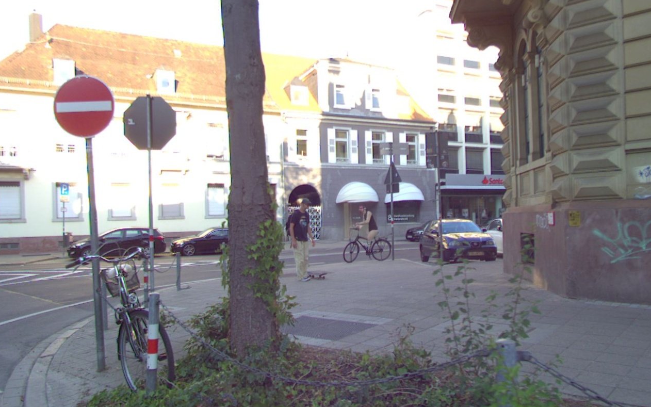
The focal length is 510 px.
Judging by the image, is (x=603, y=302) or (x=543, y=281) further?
(x=543, y=281)

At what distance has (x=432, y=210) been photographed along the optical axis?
3870 centimetres

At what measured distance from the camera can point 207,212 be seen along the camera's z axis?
30968mm

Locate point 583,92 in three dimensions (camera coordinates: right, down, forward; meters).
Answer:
(3.42, -1.43, 6.85)

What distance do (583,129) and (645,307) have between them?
2302mm

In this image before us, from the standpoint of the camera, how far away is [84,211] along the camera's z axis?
27937mm

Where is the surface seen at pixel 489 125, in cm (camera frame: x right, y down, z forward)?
(1329, -614, 4187)

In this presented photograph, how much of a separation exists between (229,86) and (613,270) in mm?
5412

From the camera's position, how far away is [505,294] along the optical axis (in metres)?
7.46

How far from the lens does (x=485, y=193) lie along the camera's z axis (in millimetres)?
41088

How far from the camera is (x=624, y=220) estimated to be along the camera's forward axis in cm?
648

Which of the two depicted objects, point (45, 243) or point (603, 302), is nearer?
point (603, 302)

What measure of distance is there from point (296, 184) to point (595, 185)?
27.6 meters

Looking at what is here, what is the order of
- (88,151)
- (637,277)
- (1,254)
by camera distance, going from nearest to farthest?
(637,277)
(1,254)
(88,151)

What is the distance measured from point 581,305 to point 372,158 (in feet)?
100

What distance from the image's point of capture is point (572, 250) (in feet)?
22.6

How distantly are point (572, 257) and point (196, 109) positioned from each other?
27213 millimetres

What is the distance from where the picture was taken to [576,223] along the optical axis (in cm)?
686

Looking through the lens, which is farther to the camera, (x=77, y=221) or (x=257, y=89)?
(x=77, y=221)

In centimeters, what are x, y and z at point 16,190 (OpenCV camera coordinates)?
(-1598, -67, 2670)

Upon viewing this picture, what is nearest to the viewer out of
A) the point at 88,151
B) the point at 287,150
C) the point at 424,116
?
the point at 88,151

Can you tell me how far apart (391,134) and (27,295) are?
28918mm

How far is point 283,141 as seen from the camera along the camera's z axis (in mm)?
33458
